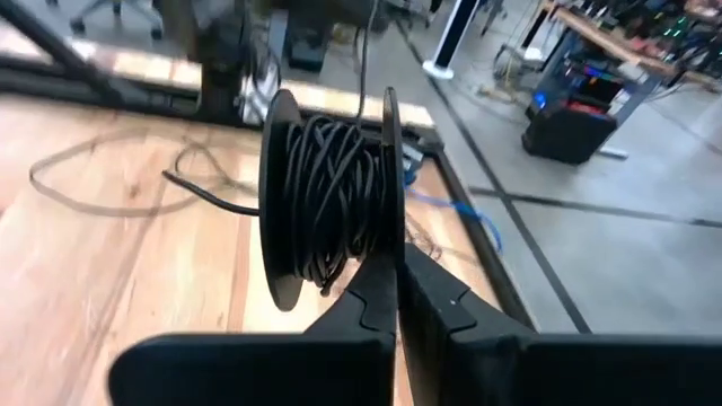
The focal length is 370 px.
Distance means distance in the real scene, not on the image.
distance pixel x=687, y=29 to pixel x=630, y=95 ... 0.61 m.
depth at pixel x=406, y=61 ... 3.28 m.
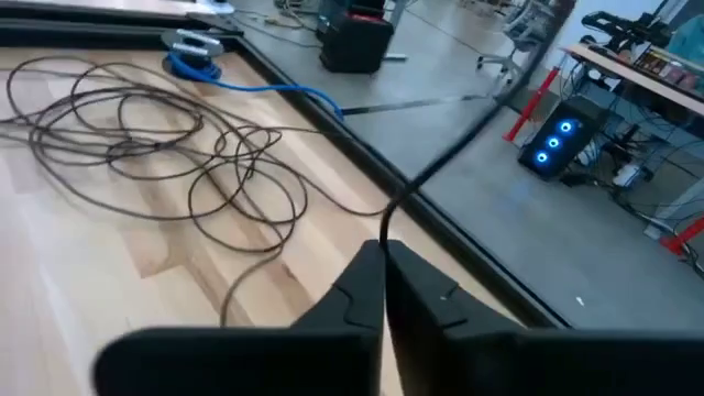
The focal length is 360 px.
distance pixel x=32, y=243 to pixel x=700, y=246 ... 3.32 m.
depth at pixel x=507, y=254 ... 1.68 m.
